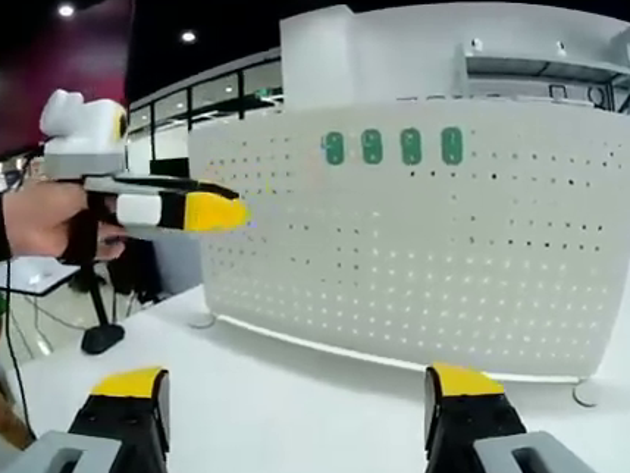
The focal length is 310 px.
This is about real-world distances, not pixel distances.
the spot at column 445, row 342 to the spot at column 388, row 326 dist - 8.8 centimeters
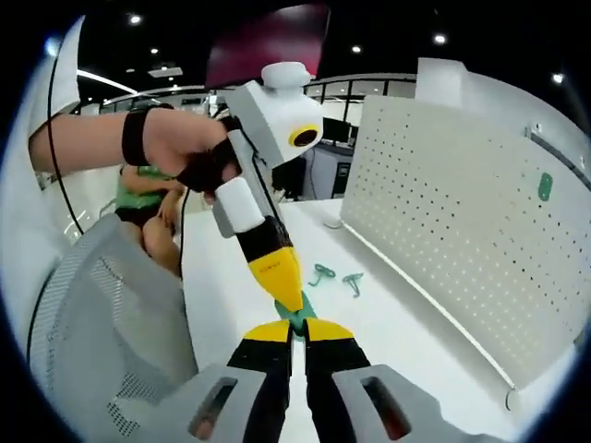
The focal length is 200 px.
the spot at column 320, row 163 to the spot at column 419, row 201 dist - 214.9 centimeters
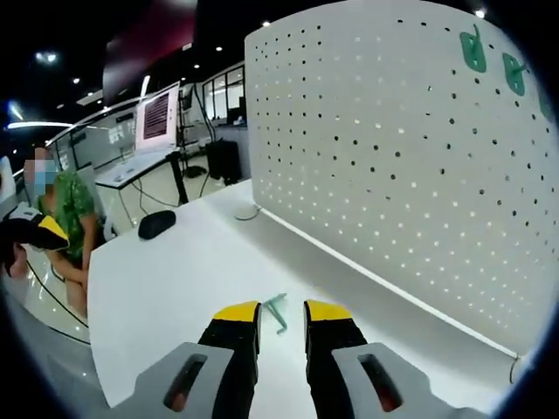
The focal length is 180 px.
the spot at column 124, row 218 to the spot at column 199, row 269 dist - 230.1 centimeters
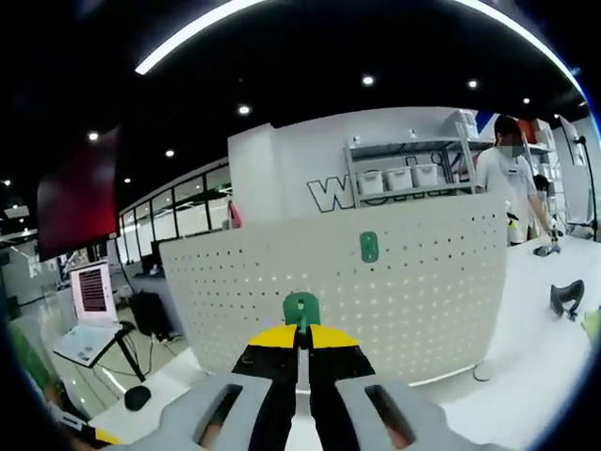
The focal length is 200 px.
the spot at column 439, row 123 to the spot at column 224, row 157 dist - 384.0 centimeters
